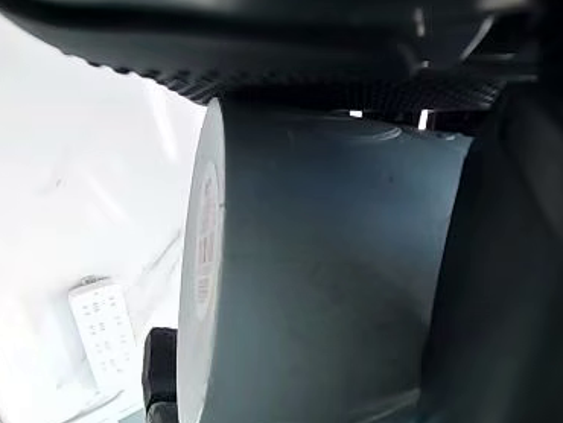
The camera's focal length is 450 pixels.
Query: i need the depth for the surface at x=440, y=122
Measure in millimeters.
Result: approx. 84 millimeters
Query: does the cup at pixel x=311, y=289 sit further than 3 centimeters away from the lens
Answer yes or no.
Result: yes
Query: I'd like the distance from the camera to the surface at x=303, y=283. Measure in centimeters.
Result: approx. 6.8 centimeters
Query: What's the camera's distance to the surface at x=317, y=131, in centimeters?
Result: approx. 7.7 centimeters
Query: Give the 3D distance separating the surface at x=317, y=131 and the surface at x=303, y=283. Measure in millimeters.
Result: approx. 26 millimeters
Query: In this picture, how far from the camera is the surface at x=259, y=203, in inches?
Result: approx. 2.7 inches
